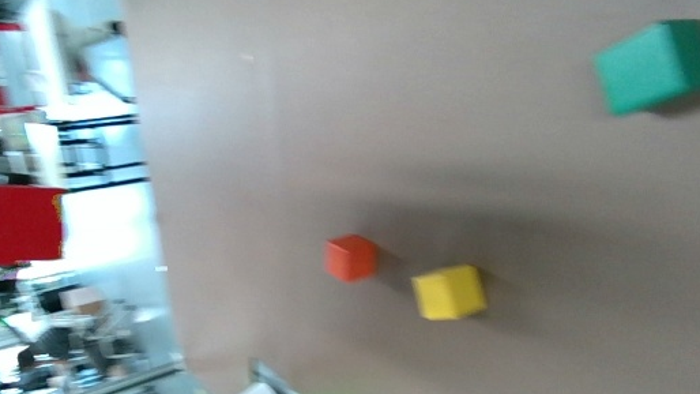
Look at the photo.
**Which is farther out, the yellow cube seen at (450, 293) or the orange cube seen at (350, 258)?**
orange cube

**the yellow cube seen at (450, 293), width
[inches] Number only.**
2.9

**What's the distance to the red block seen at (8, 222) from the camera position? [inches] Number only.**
14.3

